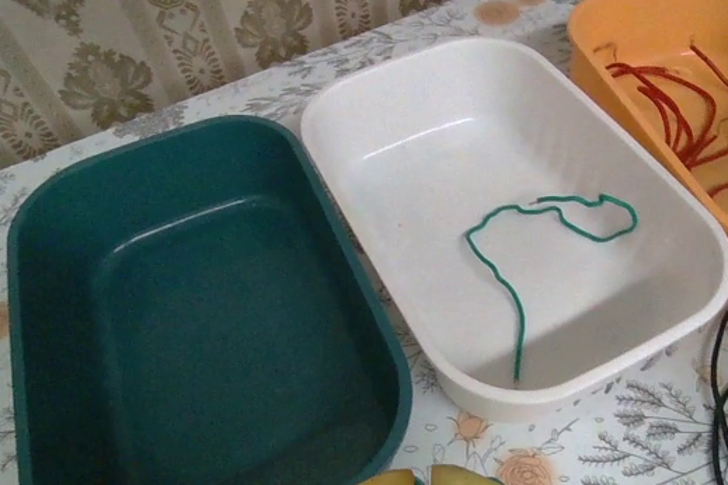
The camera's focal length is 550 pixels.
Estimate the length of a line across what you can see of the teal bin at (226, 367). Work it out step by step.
True size ≈ 16.4 cm
Opposite edges: (15, 422), (361, 265)
Size in the image = sqrt((361 - 15)^2 + (422 - 265)^2) = 380 px
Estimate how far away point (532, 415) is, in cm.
27.4
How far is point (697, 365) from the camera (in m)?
0.301
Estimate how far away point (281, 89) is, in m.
0.446
